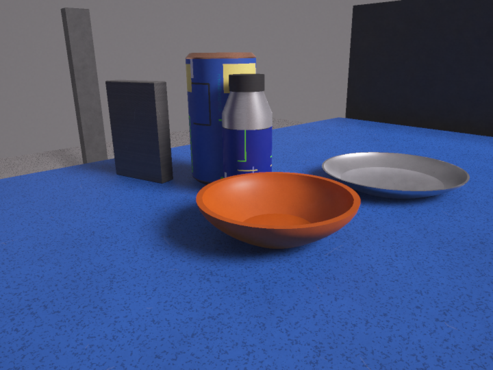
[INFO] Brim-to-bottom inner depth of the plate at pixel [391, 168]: 12 millimeters
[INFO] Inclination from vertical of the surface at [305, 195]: 47°
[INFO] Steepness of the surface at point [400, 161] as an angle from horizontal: 33°
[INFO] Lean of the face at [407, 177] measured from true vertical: 90°
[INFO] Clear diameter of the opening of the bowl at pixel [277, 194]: 103 millimeters
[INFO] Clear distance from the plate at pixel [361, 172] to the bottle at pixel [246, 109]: 52 millimeters
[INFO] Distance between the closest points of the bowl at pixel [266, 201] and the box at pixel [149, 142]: 97 millimeters
